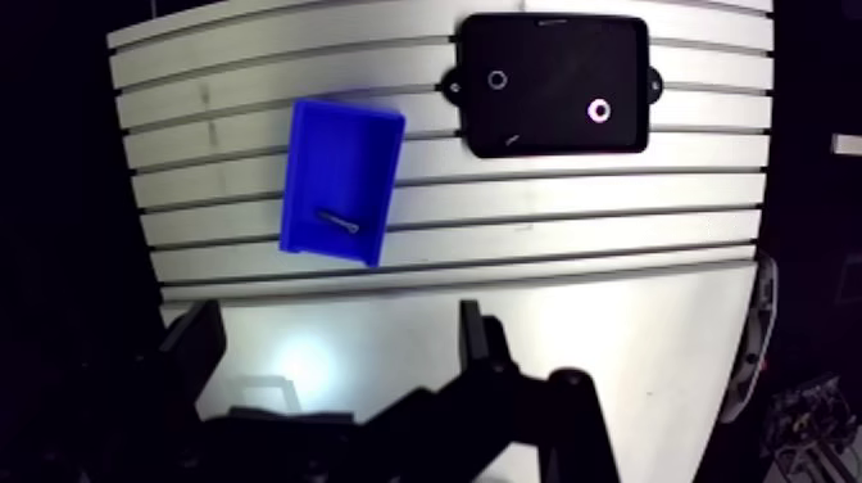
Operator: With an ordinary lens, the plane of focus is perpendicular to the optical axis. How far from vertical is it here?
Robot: 70°.
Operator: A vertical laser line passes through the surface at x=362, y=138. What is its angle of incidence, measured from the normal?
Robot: 4°.
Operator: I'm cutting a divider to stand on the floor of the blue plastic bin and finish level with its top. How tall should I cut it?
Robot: 0.072m.
